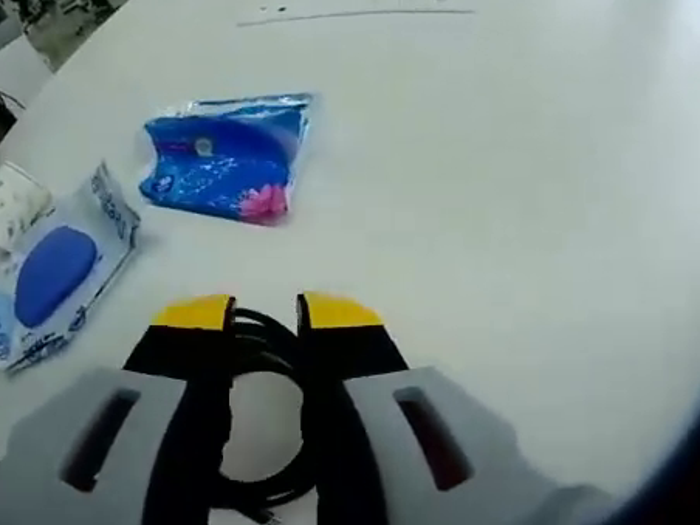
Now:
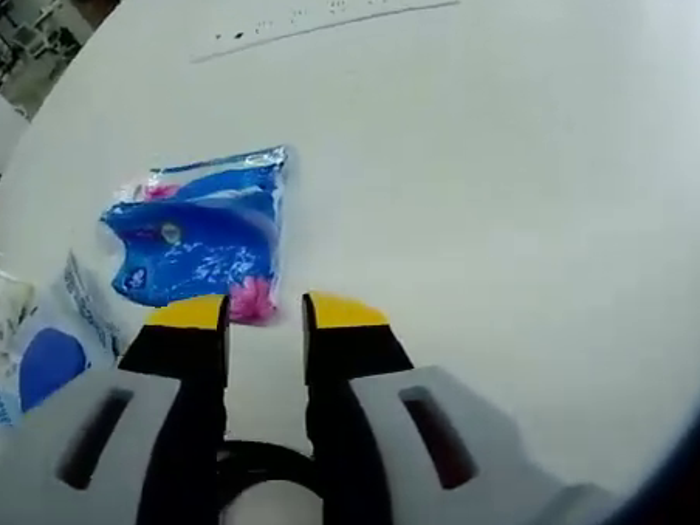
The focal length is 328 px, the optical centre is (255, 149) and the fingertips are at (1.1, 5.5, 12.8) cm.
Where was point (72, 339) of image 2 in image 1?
[85, 238]
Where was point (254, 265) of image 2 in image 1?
[274, 176]
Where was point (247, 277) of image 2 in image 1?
[265, 185]
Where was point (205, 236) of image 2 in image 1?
[233, 150]
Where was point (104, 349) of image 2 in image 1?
[121, 240]
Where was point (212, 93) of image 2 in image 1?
[251, 51]
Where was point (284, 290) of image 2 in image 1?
[296, 200]
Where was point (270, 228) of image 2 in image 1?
[293, 143]
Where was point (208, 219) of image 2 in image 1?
[239, 135]
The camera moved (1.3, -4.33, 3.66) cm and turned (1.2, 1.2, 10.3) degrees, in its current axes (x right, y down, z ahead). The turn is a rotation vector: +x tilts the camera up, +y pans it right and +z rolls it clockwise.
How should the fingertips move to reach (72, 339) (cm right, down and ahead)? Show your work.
Match in image 1: (85, 238)
Lens distortion: too large to triangulate
Estimated depth ≈ 18.9 cm
Right of the camera ≈ -14.0 cm
Down from the camera ≈ 14.5 cm
Offset = (right, down, depth) − fingertips = (-14.0, 14.5, 18.9) − (1.1, 5.5, 12.8) = (-15.1, 9.0, 6.1) cm
Between the fingers? no
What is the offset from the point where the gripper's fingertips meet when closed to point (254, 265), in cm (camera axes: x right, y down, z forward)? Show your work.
Match in image 1: (274, 176)
Lens distortion: small
Without the rotation = (274, 176) rotated by (-1.2, -1.2, -10.3) degrees = (272, 180)
Shift in y = 180 − 265 = -85 px
Pixels from centre = 180 − 149 = 31 px
Depth = (focal length × move down − pixels from centre × move ahead) / shift = (328 × (-4.33) − 31 × 3.66) / (-85) = (-1420.24 − 113.46) / (-85) = -1533.7 / (-85) = 18.0 cm
Right of the camera ≈ 0.0 cm
Down from the camera ≈ 6.7 cm
Offset = (right, down, depth) − fingertips = (0.0, 6.7, 18.0) − (1.1, 5.5, 12.8) = (-1.1, 1.2, 5.2) cm
Between the fingers? no
